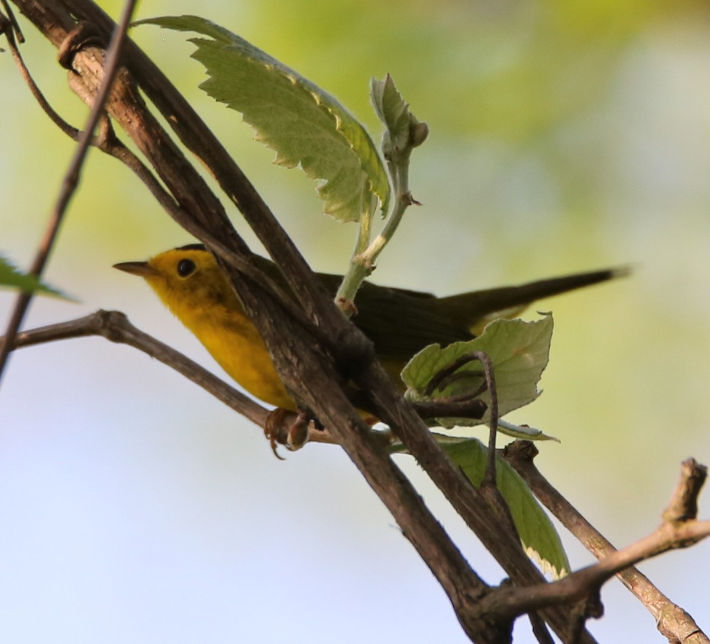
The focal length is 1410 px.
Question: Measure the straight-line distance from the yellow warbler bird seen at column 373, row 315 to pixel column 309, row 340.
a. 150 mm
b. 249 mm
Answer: a

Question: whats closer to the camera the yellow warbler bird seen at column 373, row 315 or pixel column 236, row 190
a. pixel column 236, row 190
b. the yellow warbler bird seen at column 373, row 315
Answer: a

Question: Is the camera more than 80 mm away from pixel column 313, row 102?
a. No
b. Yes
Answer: b

